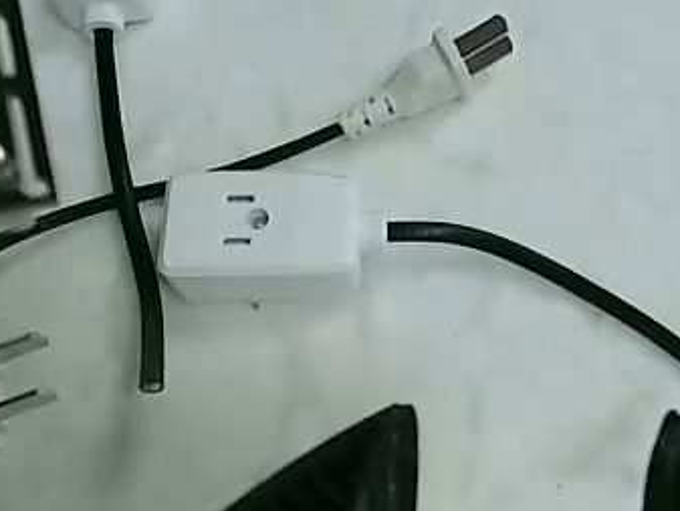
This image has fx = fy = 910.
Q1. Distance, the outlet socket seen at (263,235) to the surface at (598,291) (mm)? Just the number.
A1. 84

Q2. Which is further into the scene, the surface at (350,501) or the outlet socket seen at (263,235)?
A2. outlet socket seen at (263,235)

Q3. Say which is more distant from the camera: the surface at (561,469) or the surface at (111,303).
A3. surface at (111,303)

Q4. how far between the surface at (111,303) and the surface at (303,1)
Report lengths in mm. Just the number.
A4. 106

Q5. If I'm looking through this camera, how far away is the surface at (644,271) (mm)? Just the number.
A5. 227

